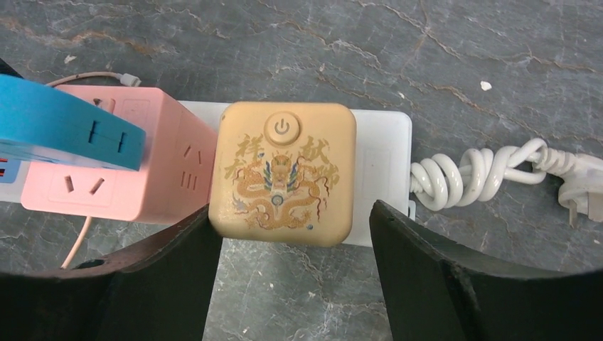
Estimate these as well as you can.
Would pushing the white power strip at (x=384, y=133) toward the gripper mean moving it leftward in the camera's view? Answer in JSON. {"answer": "yes"}
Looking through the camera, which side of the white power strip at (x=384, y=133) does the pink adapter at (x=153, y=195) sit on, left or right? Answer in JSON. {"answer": "left"}
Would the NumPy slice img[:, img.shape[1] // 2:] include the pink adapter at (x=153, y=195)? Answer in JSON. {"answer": "no"}
